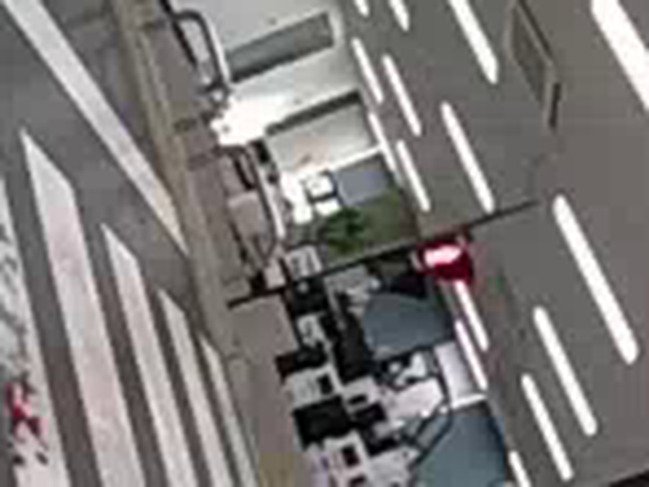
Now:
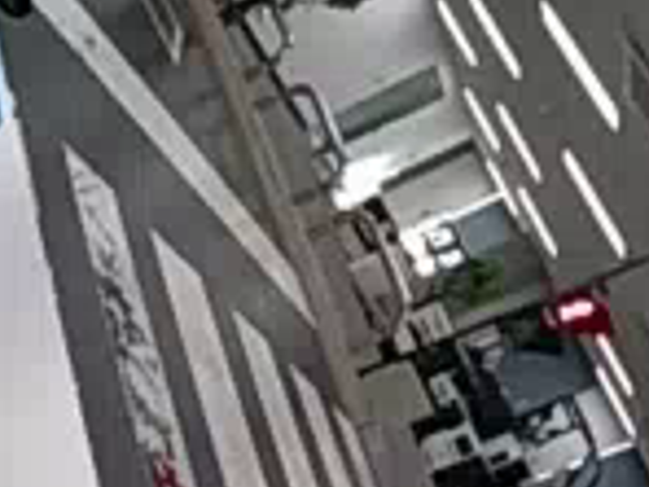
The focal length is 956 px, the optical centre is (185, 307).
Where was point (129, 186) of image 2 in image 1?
[1, 83]
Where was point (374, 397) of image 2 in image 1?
[241, 329]
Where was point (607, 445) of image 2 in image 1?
[460, 395]
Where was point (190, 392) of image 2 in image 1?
[50, 297]
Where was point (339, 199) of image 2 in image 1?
[221, 133]
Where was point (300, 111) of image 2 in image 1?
[187, 38]
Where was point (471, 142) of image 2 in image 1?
[356, 93]
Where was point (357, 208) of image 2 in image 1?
[238, 146]
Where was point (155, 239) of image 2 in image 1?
[24, 138]
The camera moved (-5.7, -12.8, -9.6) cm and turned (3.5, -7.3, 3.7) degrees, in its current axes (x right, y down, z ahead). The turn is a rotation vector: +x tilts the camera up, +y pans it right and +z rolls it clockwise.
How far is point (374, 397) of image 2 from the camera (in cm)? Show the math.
Same point in image 1: (241, 329)
Lens distortion: small
Without the rotation = (241, 329) rotated by (-3.5, 7.3, -3.7) degrees = (368, 381)
Parallax in y = 381 − 397 = -16 px
Pixels from centre = 381 − 307 = 74 px
Depth = (focal length × move down − pixels from centre × move ahead) / parallax = (956 × (-12.8) − 74 × (-9.6)) / (-16) = (-12236.8 − (-710.4)) / (-16) = -11526.4 / (-16) = 720.4 cm
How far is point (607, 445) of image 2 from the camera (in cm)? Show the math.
Same point in image 1: (460, 395)
Lens distortion: small
Without the rotation = (460, 395) rotated by (-3.5, 7.3, -3.7) degrees = (608, 437)
Parallax in y = 437 − 445 = -8 px, too small to triangulate
Depth ≈ 950.2 cm
